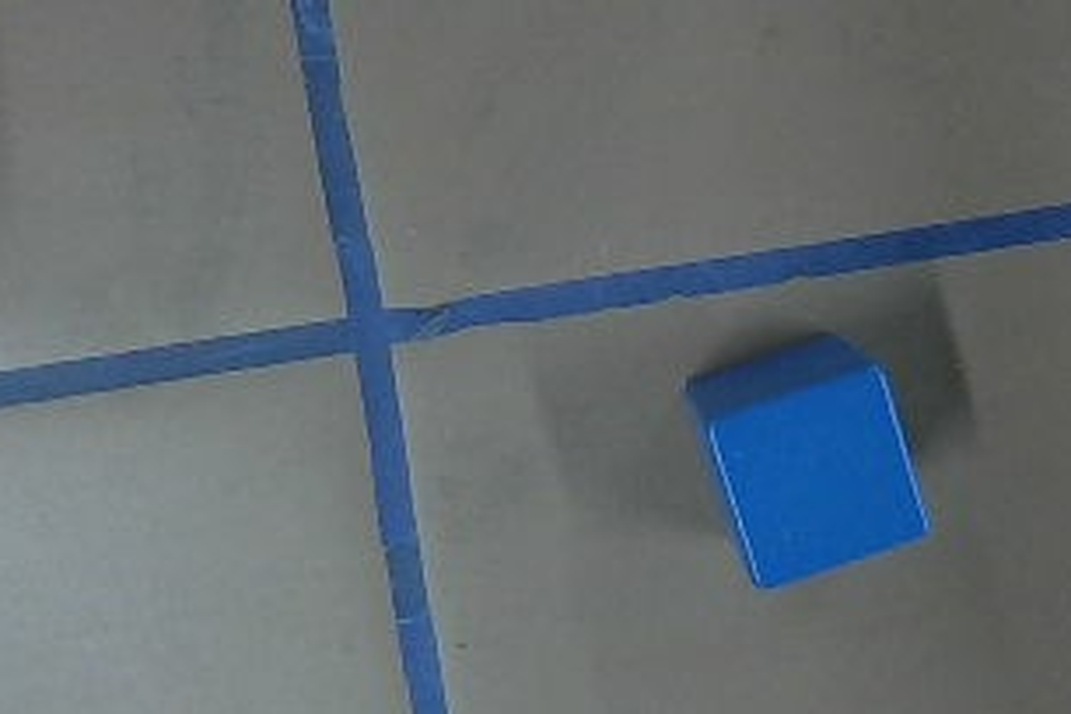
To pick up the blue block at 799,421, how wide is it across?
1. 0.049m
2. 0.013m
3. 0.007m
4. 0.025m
1.
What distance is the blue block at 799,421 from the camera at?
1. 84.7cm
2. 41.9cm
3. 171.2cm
2.
